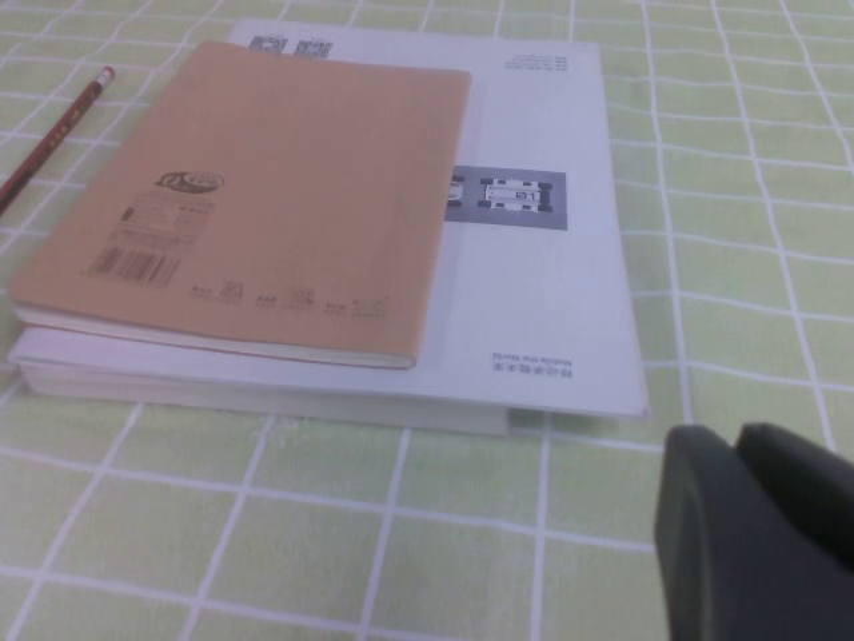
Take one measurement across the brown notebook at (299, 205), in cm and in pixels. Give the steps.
Physical size: about 14.2 cm
Edges: (95, 180), (442, 223)
Size in pixels = sqrt((442 - 95)^2 + (223 - 180)^2) = 350 px
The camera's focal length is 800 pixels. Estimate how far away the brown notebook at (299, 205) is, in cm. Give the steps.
Depth = focal length * physical size / size in pixels = 800 * 14.2 / 350 = 32.5 cm
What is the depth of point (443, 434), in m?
0.277
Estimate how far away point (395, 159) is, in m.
0.355
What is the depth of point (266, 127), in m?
0.371
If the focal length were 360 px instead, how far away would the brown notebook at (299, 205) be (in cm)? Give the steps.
Depth = focal length * physical size / size in pixels = 360 * 14.2 / 350 = 14.6 cm
